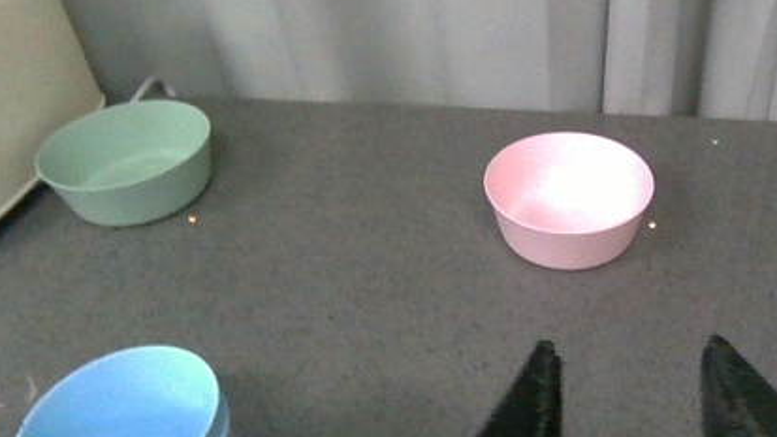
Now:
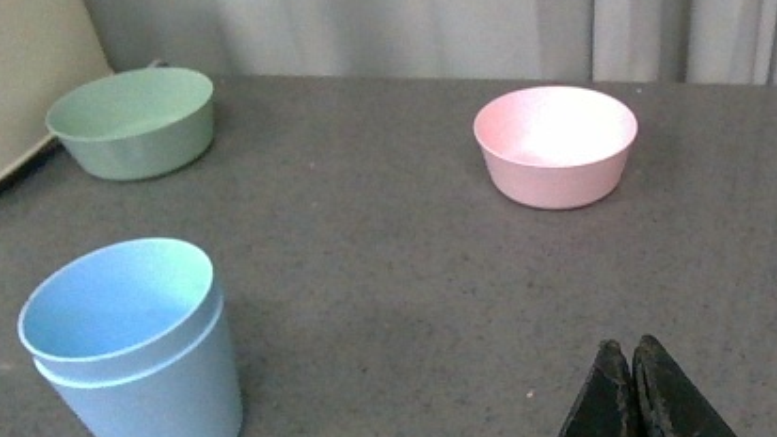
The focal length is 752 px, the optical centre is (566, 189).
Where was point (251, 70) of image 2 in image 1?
[247, 92]
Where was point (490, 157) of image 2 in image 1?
[501, 217]
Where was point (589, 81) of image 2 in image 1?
[600, 115]
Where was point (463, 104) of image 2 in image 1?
[470, 138]
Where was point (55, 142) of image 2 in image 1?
[44, 184]
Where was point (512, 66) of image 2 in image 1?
[520, 95]
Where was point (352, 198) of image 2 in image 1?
[357, 251]
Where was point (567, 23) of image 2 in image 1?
[578, 53]
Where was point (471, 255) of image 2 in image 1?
[481, 322]
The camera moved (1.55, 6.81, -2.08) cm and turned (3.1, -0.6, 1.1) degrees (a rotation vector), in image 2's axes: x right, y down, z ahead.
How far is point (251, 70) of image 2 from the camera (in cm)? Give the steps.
Match in image 1: (247, 92)
Lens distortion: small
With the camera's turn undone = (247, 92) rotated by (-3.1, 0.6, -1.1) degrees = (257, 139)
Disparity in y = 139 - 70 = 69 px
Pixels from centre = 139 - 189 = -50 px
Depth = (focal length * move down - pixels from centre * move ahead) / disparity = (752 * 6.81 - (-50) * (-2.08)) / 69 = (5121.12 - 104) / 69 = 5017.12 / 69 = 72.7 cm
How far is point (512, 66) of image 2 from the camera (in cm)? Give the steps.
Match in image 1: (520, 95)
Lens distortion: small
With the camera's turn undone = (520, 95) rotated by (-3.1, 0.6, -1.1) degrees = (527, 137)
Disparity in y = 137 - 66 = 71 px
Pixels from centre = 137 - 189 = -52 px
Depth = (focal length * move down - pixels from centre * move ahead) / disparity = (752 * 6.81 - (-52) * (-2.08)) / 71 = (5121.12 - 108.16) / 71 = 5012.96 / 71 = 70.6 cm
